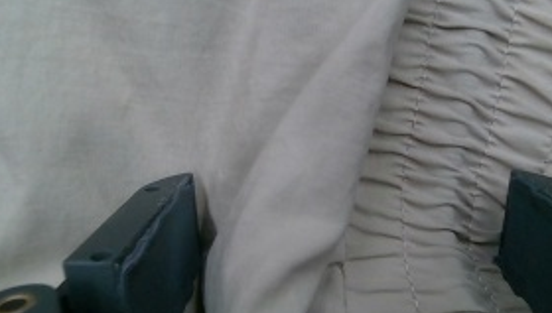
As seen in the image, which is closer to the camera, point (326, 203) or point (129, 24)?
point (326, 203)

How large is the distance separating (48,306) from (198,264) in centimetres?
3.6

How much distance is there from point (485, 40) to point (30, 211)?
124mm

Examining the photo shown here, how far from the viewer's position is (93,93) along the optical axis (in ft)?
0.394

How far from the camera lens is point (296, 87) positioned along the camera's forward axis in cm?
10.9

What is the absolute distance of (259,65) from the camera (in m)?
0.116

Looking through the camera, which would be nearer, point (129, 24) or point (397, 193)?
point (397, 193)

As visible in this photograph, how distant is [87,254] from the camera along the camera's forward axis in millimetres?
68

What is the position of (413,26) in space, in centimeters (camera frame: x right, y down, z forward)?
(3.9, -3.7, 11.9)

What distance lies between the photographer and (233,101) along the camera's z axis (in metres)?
0.115

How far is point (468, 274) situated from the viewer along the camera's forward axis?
9.3 cm

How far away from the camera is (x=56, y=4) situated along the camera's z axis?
0.422 feet

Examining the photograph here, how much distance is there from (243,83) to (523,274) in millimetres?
81

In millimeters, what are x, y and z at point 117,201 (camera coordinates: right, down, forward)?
(-39, 11, 111)

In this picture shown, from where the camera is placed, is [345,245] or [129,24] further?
[129,24]

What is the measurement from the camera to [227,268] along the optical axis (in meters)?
0.087

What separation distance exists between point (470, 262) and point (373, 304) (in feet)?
0.083

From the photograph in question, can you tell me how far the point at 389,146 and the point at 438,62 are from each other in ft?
0.092

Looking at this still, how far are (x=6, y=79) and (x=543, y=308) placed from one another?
140mm

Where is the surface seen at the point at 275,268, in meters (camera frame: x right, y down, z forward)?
(0.000, 0.022, 0.085)

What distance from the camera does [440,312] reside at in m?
0.089
